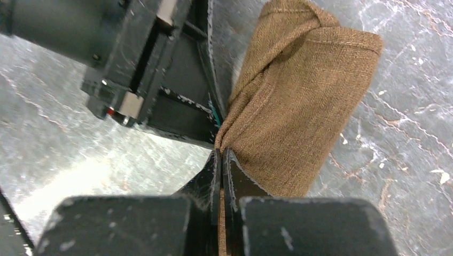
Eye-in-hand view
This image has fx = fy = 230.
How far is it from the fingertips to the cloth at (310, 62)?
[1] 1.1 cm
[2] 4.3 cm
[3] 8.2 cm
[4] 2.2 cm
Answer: [3]
